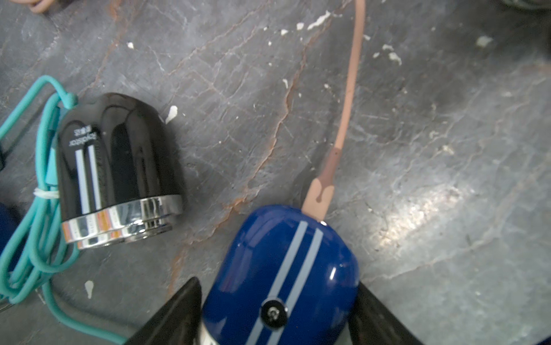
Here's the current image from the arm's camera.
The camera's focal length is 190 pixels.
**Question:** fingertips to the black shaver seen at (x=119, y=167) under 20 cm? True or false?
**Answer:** True.

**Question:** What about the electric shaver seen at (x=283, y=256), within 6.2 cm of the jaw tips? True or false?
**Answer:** True.

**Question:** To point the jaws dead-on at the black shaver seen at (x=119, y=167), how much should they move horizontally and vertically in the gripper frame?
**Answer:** Left: 7.0 cm / up: 5.1 cm.

